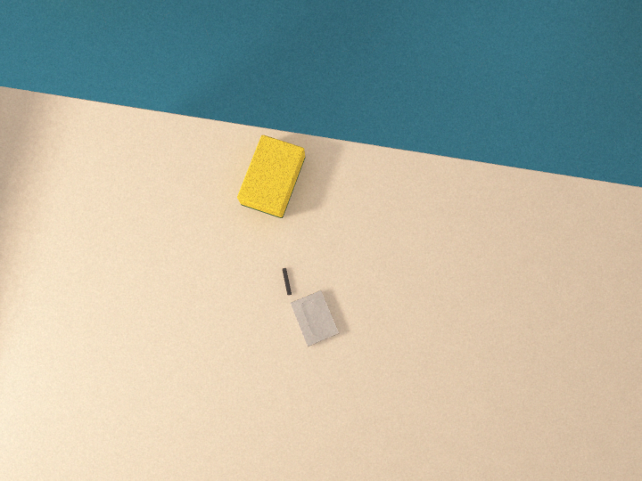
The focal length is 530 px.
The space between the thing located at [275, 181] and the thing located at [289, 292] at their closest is 0.081 m.
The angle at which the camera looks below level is 78 degrees.
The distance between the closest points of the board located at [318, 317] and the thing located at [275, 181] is 0.132 m.
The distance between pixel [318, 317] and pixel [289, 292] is 0.060 m.
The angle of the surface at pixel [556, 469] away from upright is 90 degrees.
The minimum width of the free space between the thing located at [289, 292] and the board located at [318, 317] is 0.012 m.
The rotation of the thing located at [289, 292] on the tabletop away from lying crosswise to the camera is 78 degrees.
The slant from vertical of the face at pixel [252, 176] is 90 degrees.
